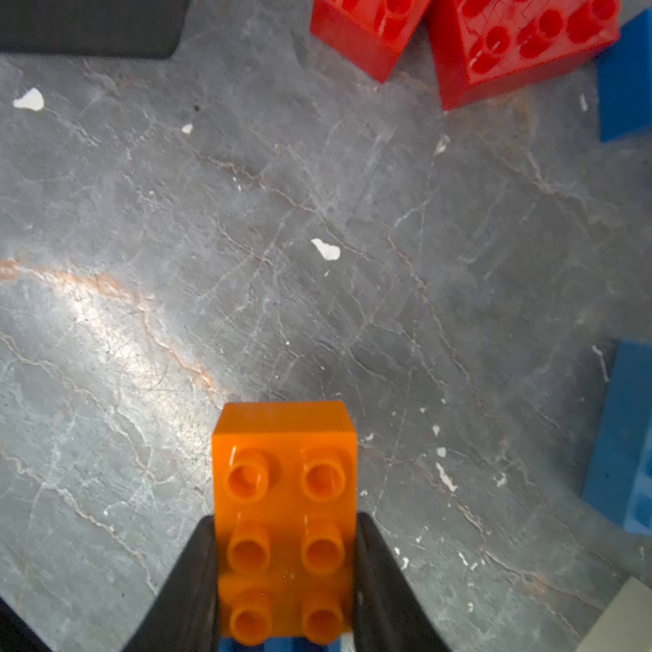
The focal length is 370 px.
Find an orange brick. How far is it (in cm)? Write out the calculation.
Location: (281, 446)
Opposite edges: (215, 524), (354, 522)
Apparent size = √((354 - 215)² + (524 - 522)²) = 139 px
Actual size ≈ 3.1 cm
Depth = focal length · actual size / apparent size = 370 · 3.1 / 139 = 8.3 cm
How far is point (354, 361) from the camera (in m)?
0.142
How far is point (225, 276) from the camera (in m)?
0.137
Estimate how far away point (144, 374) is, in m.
0.141
